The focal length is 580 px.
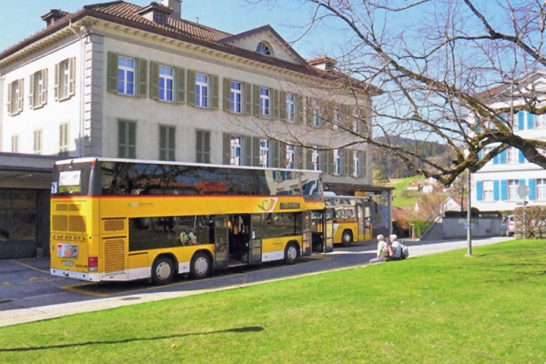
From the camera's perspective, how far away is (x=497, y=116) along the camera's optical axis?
38.8ft

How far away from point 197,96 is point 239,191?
10.9 metres

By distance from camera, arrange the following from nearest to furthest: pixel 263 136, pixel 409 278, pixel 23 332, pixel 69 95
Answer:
pixel 23 332 → pixel 409 278 → pixel 69 95 → pixel 263 136

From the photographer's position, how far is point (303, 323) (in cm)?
902

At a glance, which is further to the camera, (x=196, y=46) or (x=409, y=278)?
(x=196, y=46)

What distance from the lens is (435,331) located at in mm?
8281

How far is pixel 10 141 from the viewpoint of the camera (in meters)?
31.8

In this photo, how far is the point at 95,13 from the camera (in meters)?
24.7

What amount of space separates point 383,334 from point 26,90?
27121 millimetres

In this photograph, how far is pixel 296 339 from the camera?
26.2 ft

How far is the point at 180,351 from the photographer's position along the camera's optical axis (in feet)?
24.5

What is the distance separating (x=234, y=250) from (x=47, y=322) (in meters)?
10.6

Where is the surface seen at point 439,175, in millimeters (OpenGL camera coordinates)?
(3350, 138, -11789)

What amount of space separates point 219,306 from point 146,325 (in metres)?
1.98

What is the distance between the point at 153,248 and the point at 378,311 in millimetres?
8908

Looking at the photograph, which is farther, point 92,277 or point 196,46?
point 196,46

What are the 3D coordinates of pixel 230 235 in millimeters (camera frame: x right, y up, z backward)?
(-1473, -1853, -20344)

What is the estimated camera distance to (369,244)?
34.3 metres

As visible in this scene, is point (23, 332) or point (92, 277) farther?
point (92, 277)

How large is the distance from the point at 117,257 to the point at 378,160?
784 cm

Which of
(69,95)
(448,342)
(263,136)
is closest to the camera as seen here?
(448,342)

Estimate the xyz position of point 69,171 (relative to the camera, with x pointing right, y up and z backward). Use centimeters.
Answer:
(-564, 29, -1620)

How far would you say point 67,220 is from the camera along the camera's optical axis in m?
16.1
